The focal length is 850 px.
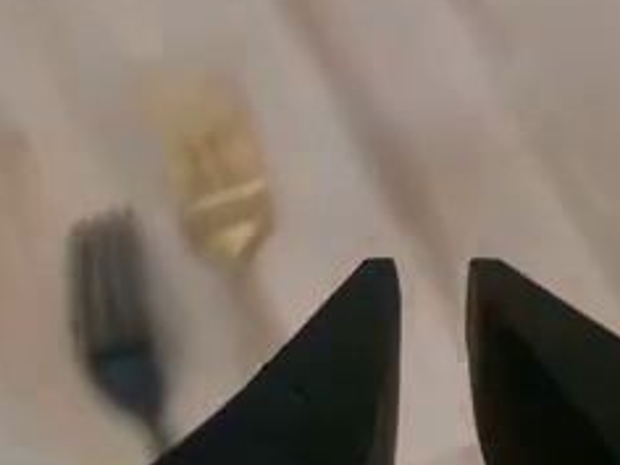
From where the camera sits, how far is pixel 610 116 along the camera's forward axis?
0.701 feet

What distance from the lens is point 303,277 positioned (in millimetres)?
244

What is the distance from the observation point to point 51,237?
0.866 ft

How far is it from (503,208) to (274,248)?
6.5 centimetres

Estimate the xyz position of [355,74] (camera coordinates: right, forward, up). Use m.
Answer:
(0.013, 0.230, 0.044)

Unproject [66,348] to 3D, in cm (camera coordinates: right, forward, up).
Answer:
(-7.3, 26.8, -3.4)

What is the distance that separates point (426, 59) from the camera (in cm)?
22.4

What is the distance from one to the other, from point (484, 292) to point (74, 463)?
211mm

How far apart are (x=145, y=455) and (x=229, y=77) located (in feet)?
0.382

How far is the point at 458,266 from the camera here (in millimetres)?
231

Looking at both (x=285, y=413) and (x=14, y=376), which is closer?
(x=285, y=413)

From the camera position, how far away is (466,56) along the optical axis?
22.1 centimetres

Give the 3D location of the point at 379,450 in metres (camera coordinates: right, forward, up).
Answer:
(0.006, 0.072, -0.018)

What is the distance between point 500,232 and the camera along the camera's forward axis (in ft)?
0.743

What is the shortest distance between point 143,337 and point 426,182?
94 millimetres

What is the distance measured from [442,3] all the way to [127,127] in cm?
9.8

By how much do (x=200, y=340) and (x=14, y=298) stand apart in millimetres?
62

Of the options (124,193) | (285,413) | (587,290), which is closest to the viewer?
(285,413)

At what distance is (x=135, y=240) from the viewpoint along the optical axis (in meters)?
0.256

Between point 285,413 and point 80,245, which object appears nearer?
point 285,413

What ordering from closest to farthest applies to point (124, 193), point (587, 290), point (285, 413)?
point (285, 413), point (587, 290), point (124, 193)

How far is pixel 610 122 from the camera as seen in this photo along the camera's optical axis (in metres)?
0.214
